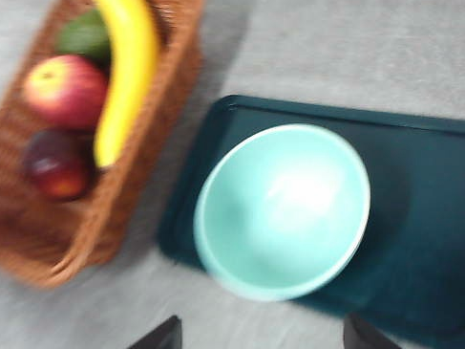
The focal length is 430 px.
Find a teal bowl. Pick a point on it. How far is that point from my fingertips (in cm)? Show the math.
Where the fingertips would meet: pixel (264, 328), depth ≈ 12.3 cm
Teal bowl: pixel (282, 212), depth ≈ 34.4 cm
Ahead = object depth - fingertip depth = 34.4 - 12.3 = 22.1 cm
Right of the fingertips ≈ 1.6 cm
Down from the fingertips ≈ -4.0 cm
Distance = sqrt(ahead^2 + right^2 + down^2) = sqrt(22.1^2 + 1.6^2 + (-4.0)^2) = 22.5 cm
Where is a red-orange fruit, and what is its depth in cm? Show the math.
Pixel: (66, 91)
Opposite edges: (53, 123), (76, 55)
Apparent size = sqrt((76 - 53)^2 + (123 - 55)^2) = 72 px
True size ≈ 6.6 cm
Distance = focal length * true size / apparent size = 430 * 6.6 / 72 = 39.4 cm
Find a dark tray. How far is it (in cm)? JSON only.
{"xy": [443, 216], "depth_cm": 29.9}
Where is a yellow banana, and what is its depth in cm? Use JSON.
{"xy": [125, 73], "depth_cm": 37.9}
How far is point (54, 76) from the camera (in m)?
0.39
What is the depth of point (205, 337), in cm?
33.9
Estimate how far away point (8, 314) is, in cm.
41.9
